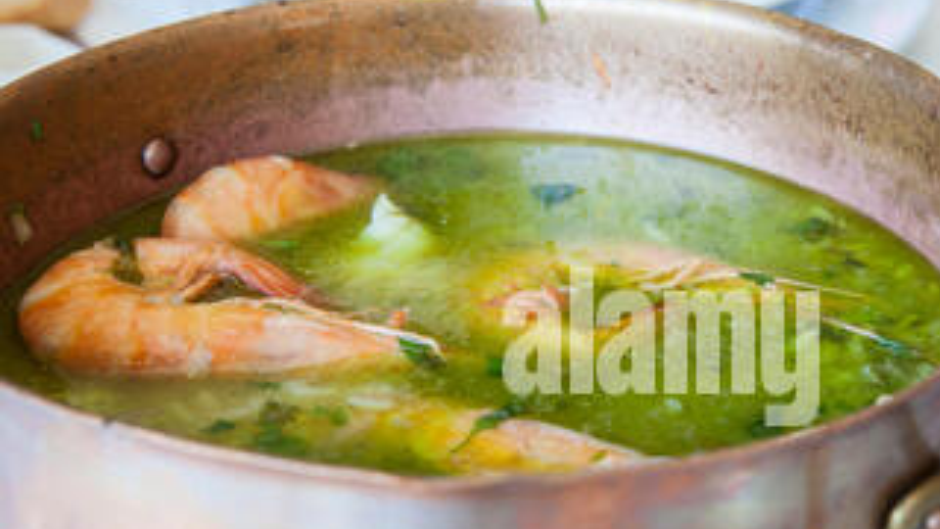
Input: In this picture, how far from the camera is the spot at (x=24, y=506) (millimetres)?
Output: 409 millimetres from the camera.
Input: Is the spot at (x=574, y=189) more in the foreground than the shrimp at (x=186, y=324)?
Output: No
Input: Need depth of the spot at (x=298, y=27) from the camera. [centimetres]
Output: I'd estimate 58.3 centimetres.
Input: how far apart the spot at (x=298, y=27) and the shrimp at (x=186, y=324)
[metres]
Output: The distance is about 0.097 metres.
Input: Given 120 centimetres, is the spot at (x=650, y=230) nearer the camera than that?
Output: Yes
